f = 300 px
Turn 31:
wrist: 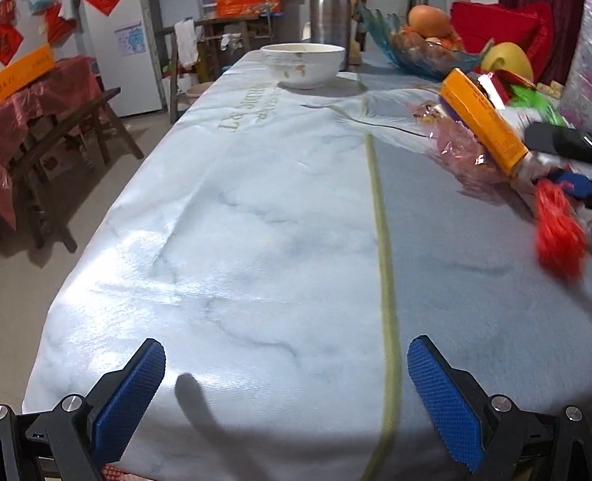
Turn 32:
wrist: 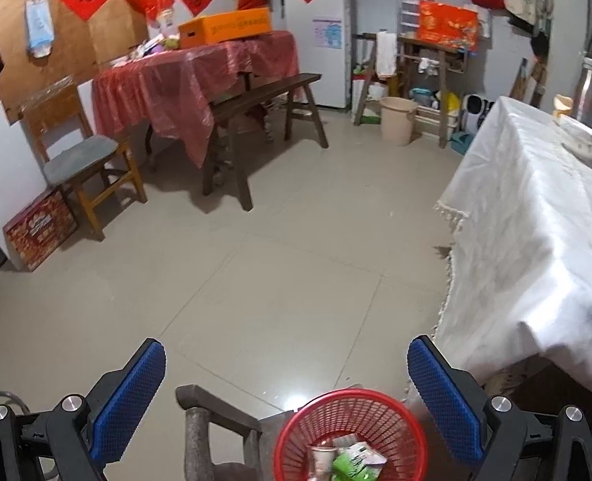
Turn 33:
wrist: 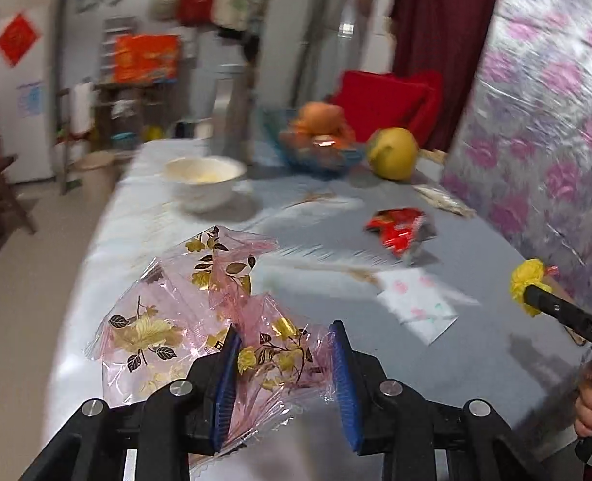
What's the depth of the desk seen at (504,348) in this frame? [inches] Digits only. 12
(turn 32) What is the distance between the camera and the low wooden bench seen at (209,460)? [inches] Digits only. 11
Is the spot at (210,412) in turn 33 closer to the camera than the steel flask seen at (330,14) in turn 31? Yes
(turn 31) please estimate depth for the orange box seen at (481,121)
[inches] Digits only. 8
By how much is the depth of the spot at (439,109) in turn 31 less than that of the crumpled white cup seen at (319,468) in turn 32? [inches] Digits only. 6
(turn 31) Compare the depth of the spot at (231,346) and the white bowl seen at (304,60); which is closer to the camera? spot at (231,346)
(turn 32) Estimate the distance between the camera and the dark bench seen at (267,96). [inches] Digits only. 55
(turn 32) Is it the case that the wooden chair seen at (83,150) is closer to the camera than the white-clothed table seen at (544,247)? No
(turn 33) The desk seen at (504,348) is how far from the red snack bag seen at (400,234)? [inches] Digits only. 9
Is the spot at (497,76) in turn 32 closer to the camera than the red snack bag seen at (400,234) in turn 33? No
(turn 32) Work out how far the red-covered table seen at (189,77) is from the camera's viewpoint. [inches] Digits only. 40
